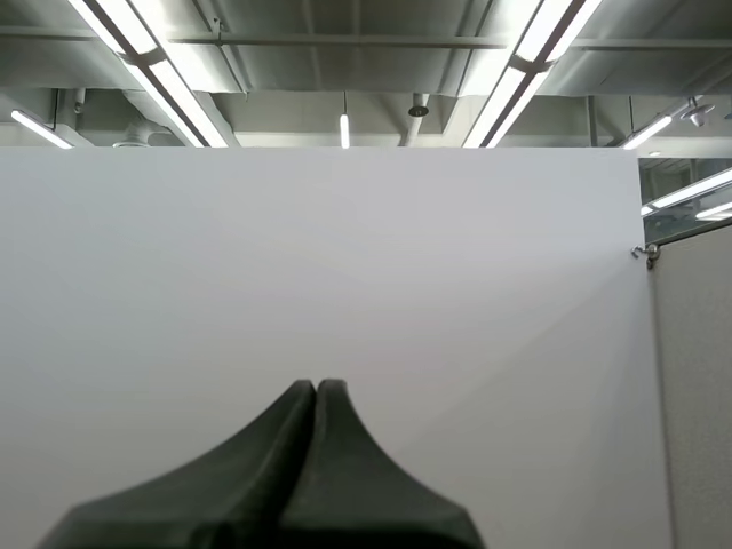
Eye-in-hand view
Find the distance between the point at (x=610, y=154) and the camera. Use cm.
63.7 cm.
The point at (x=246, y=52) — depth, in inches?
About 93.7 in from the camera.
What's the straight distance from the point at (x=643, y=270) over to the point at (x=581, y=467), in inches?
Roughly 11.1 in in a straight line.
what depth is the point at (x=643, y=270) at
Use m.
Estimated at 0.616 m.
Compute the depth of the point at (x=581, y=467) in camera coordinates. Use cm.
It's about 58.1 cm away.
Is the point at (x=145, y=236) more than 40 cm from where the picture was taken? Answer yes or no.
Yes.
